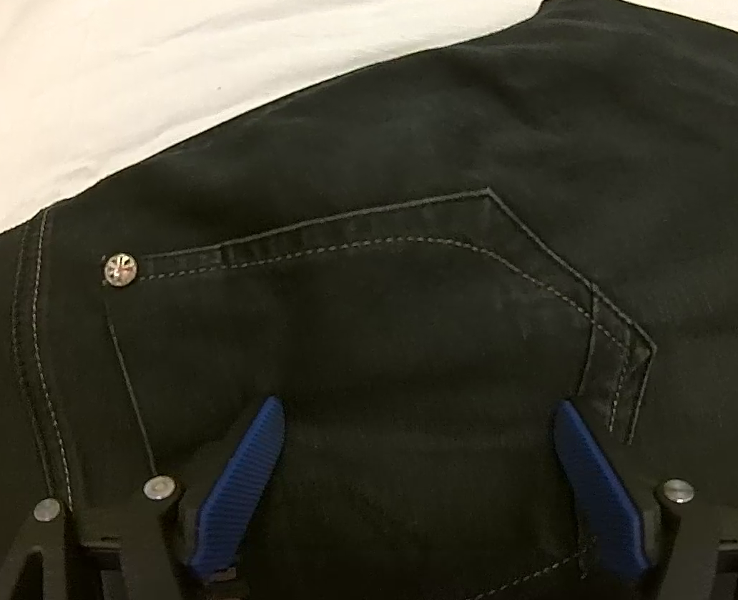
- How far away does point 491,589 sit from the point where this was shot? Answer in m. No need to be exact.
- 0.10 metres
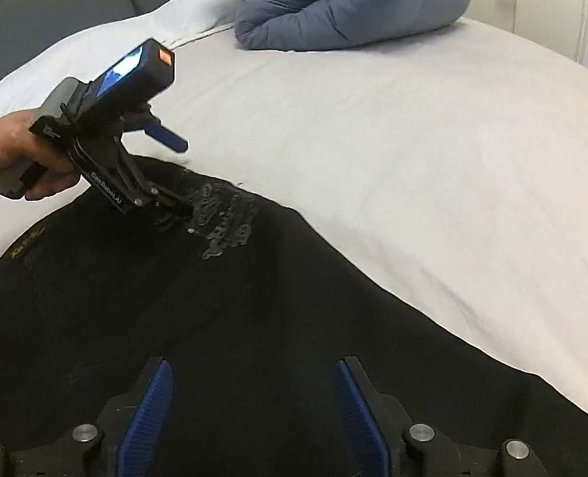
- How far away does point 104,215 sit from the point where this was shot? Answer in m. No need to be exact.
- 0.33 metres
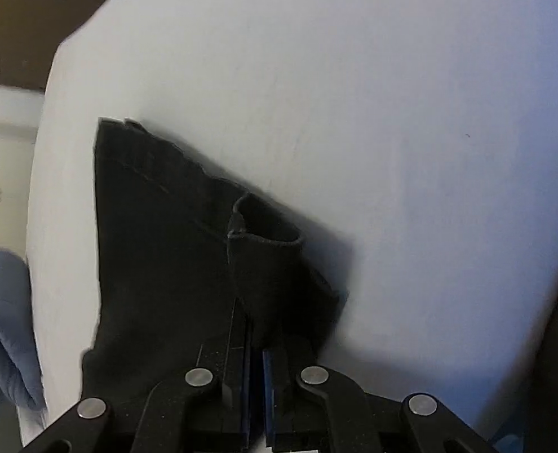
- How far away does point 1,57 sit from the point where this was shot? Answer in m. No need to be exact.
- 1.77 metres
